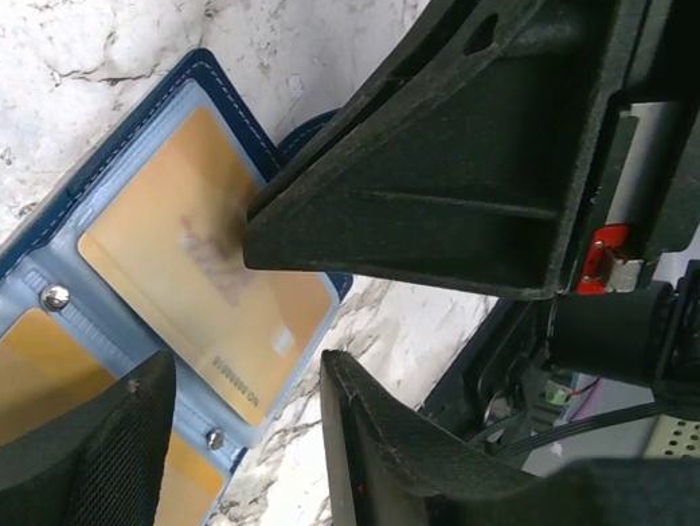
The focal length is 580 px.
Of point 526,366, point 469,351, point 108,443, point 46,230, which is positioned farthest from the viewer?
point 526,366

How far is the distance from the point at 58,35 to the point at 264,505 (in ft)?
0.537

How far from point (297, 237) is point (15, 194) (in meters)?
0.070

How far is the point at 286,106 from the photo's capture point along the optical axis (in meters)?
0.191

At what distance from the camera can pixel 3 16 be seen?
4.70 inches

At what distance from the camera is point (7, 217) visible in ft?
0.408

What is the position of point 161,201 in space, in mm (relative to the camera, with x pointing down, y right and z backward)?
(-16, -49, -147)

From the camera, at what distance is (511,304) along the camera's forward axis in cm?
35.7

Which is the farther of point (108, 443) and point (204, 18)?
point (204, 18)

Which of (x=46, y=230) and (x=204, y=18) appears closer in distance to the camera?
(x=46, y=230)

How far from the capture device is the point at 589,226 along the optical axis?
142 mm

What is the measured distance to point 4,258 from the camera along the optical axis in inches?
4.81

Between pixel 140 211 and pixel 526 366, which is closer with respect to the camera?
pixel 140 211

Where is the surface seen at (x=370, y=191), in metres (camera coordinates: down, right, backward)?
(-0.018, 0.004, -0.148)

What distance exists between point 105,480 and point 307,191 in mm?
88

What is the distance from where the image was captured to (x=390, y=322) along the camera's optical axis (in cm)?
25.6

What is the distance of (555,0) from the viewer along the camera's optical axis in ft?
0.395

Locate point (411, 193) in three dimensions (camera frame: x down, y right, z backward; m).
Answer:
(-0.017, 0.014, -0.147)

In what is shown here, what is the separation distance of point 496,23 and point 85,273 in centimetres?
10.6

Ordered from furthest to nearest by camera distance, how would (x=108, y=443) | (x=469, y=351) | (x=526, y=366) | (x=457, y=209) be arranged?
(x=526, y=366), (x=469, y=351), (x=457, y=209), (x=108, y=443)

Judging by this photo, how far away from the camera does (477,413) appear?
12.84 inches

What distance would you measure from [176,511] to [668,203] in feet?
0.487

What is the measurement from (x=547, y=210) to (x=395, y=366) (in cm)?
13.8
